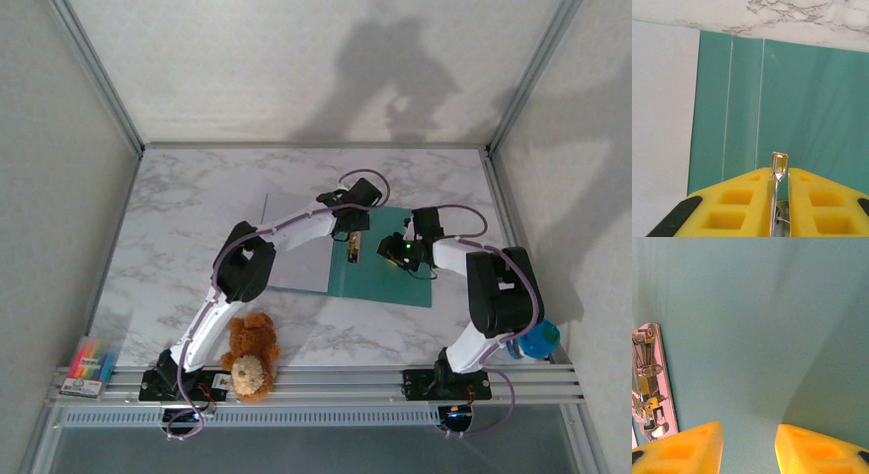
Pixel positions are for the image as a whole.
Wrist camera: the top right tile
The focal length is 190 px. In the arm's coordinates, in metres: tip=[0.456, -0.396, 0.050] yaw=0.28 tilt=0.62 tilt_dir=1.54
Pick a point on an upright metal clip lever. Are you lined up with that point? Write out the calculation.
Upright metal clip lever: at (779, 163)
Spot straight below the gripper: (780, 177)
Offset right in the picture ≈ -0.001 m
Offset up in the picture ≈ 0.008 m
Picture right, in the arm's axes = (cos(yaw), sin(yaw)) = (cos(0.28), sin(0.28)) = (0.961, 0.276)
Picture up, in the arm's axes = (-sin(yaw), cos(yaw)) = (-0.276, 0.961)
Move = offset right × picture right + offset up × picture up = -0.001 × (0.961, 0.276) + 0.008 × (-0.276, 0.961) = (-0.003, 0.007) m
New position = tip + move = (0.456, -0.396) + (-0.003, 0.007) = (0.453, -0.389) m
Distance to move = √((-0.003)² + 0.007²) = 0.008 m
Lined up (within 0.02 m)? 0.008 < 0.02, so yes
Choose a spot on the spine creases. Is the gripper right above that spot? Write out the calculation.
Spine creases: at (742, 99)
Spot straight below the gripper: (780, 177)
Offset right in the picture ≈ -0.019 m
Offset up in the picture ≈ 0.044 m
Picture right, in the arm's axes = (cos(yaw), sin(yaw)) = (cos(0.28), sin(0.28)) = (0.961, 0.276)
Picture up, in the arm's axes = (-sin(yaw), cos(yaw)) = (-0.276, 0.961)
Move = offset right × picture right + offset up × picture up = -0.019 × (0.961, 0.276) + 0.044 × (-0.276, 0.961) = (-0.030, 0.037) m
New position = tip + move = (0.456, -0.396) + (-0.030, 0.037) = (0.426, -0.359) m
Distance to move = √((-0.030)² + 0.037²) = 0.048 m
Lined up (within 0.02 m)? 0.048 ≥ 0.02, so no
